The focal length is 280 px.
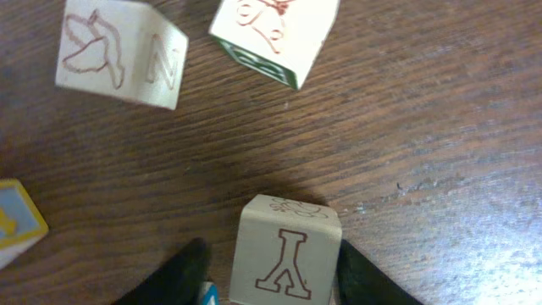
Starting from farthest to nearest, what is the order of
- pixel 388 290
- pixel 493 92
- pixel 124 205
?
pixel 124 205 > pixel 493 92 > pixel 388 290

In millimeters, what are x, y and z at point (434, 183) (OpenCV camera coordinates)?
(65, 13, 108)

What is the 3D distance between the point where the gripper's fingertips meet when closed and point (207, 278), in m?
0.045

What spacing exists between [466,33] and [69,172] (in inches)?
7.28

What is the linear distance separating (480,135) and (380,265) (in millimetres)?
64

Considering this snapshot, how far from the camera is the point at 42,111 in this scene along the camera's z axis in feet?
0.444

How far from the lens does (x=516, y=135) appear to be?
0.103 m

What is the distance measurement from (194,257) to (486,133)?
0.115 metres

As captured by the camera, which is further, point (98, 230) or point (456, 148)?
point (98, 230)

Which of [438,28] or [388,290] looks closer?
[388,290]

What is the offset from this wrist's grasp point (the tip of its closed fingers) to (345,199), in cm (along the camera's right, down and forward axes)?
(3.2, -1.5, 1.9)

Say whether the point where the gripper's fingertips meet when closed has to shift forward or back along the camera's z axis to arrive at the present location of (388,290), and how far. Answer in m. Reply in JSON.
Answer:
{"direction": "back", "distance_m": 0.034}

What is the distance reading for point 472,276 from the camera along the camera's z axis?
0.106m

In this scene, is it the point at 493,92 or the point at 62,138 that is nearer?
the point at 493,92

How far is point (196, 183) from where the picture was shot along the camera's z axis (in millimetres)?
123

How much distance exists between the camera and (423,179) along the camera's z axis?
10.9 cm

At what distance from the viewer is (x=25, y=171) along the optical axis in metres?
0.137

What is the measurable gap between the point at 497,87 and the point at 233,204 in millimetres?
115

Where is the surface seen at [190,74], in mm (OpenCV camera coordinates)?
(-35, -35, 123)

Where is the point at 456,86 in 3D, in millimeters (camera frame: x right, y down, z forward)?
(73, -25, 106)

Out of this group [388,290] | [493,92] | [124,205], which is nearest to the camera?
[388,290]

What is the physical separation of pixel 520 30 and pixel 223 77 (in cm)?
11.7

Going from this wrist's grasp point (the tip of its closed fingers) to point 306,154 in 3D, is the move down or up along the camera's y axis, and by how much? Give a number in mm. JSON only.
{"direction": "up", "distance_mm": 34}

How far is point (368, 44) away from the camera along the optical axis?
0.111 metres

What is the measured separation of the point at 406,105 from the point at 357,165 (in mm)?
31

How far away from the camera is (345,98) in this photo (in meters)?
0.113

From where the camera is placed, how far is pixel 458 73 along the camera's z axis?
0.348ft
